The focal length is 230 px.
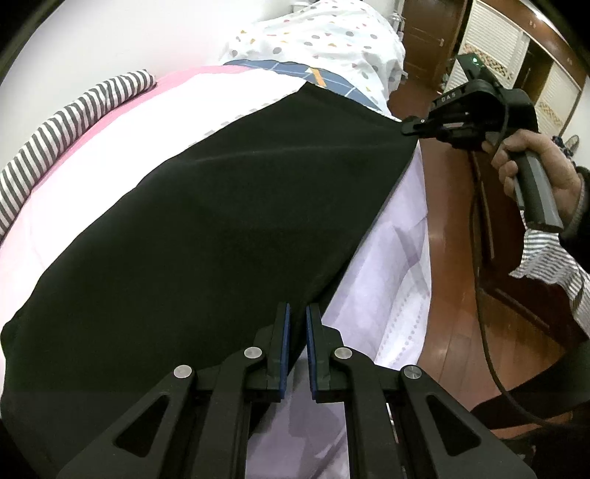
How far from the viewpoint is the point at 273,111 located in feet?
0.76

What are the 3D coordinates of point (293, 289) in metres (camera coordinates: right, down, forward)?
(-0.002, 0.023, 0.126)

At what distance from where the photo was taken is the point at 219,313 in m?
0.12

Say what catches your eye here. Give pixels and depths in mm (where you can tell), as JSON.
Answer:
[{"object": "striped bolster", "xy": [74, 118]}, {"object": "black pants", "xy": [229, 206], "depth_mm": 148}]

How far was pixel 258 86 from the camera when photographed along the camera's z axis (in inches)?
12.27

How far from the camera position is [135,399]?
0.278 ft

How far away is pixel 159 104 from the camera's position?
271 mm

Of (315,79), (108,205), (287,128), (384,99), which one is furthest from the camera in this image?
(384,99)

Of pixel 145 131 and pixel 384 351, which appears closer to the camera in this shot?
pixel 384 351

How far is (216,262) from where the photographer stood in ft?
0.42

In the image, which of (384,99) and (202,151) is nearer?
(202,151)

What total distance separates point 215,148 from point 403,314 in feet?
0.69

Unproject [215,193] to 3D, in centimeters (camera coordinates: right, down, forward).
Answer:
(-5.8, -4.0, 15.2)

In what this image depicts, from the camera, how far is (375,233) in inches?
6.14

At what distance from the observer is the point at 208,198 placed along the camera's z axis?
0.489 ft

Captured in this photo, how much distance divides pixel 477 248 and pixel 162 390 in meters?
1.17

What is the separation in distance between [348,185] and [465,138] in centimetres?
18.2

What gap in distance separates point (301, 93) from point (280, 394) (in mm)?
339
